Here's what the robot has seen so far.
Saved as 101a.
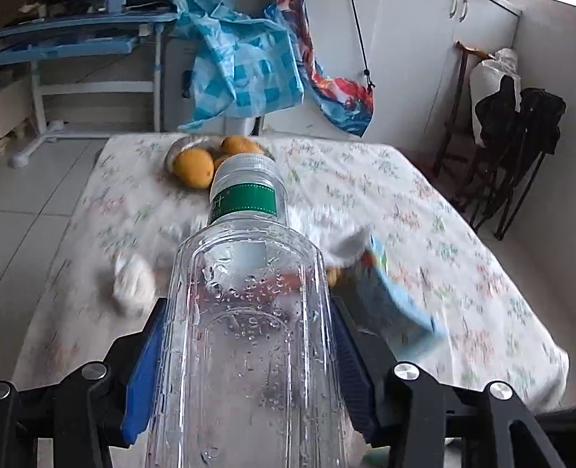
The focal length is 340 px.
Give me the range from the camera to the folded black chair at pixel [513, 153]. 108.2 centimetres
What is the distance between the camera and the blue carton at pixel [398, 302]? 25.3 centimetres
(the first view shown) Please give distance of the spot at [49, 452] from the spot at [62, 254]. 20.1 centimetres
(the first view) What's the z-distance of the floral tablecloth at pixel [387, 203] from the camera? 46.7 centimetres
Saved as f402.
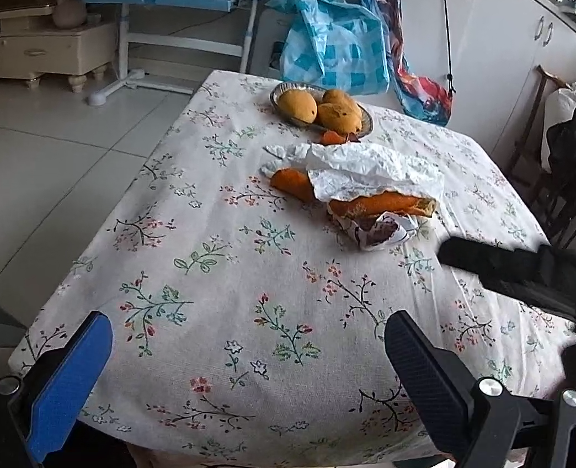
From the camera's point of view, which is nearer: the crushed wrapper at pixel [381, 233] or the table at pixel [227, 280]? The table
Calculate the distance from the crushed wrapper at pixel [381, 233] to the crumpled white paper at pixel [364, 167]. 7.8 centimetres
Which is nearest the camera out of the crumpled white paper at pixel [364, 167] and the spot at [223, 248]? The spot at [223, 248]
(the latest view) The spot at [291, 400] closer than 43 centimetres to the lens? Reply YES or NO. YES
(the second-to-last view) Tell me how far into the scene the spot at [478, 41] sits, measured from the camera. 123.4 centimetres
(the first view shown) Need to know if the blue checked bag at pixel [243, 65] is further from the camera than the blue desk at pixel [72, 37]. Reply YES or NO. YES
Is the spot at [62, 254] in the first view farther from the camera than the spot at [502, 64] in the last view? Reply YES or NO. NO
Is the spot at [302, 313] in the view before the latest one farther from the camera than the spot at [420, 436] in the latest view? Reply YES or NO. NO
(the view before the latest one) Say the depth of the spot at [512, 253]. 124.1 centimetres
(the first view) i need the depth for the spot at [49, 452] 14.6 centimetres
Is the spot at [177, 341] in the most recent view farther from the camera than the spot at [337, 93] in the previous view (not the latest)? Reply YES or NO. NO
